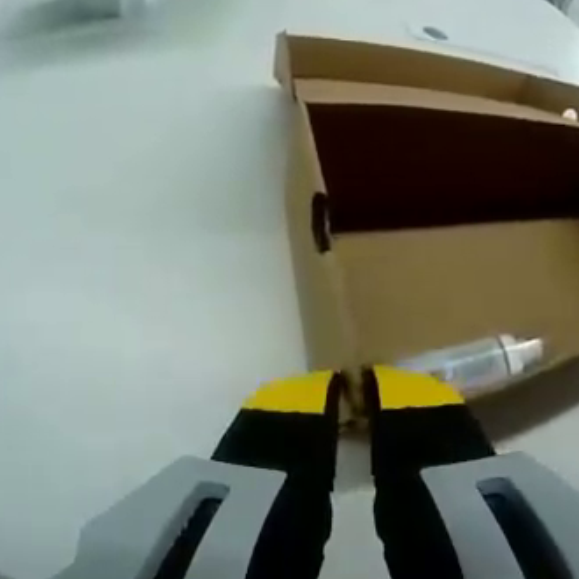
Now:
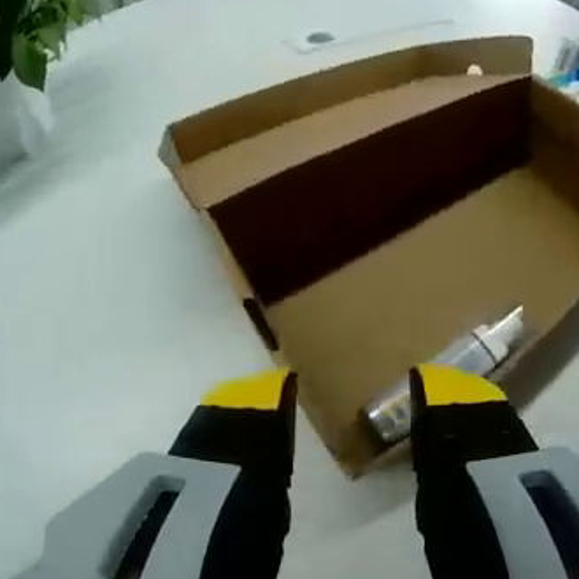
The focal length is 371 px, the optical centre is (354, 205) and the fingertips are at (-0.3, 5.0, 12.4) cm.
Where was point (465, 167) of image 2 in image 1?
[534, 195]
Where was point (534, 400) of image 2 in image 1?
[520, 434]
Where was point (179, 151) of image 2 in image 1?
[291, 59]
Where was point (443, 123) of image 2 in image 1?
[533, 141]
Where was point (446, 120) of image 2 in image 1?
[537, 139]
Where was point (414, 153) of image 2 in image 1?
[502, 155]
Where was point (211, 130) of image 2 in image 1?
[321, 57]
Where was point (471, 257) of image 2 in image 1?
[513, 274]
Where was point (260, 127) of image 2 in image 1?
[365, 77]
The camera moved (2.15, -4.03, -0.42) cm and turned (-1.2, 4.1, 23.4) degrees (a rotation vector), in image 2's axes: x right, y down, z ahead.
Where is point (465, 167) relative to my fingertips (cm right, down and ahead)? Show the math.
In image 1: (534, 195)
Lens distortion: too large to triangulate
Depth: about 31.2 cm
Right of the camera: about 9.7 cm
Down from the camera: about -3.3 cm
Offset = (right, down, depth) - fingertips = (9.7, -3.3, 31.2) - (-0.3, 5.0, 12.4) = (10.0, -8.3, 18.8) cm
If I closed now, would that point be between the fingertips? no
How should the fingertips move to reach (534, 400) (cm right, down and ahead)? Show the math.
In image 1: (520, 434)
Lens distortion: too large to triangulate
Depth: about 19.9 cm
Right of the camera: about 11.9 cm
Down from the camera: about 12.9 cm
Offset = (right, down, depth) - fingertips = (11.9, 12.9, 19.9) - (-0.3, 5.0, 12.4) = (12.2, 7.9, 7.5) cm
If I closed now, would that point be between the fingertips? no
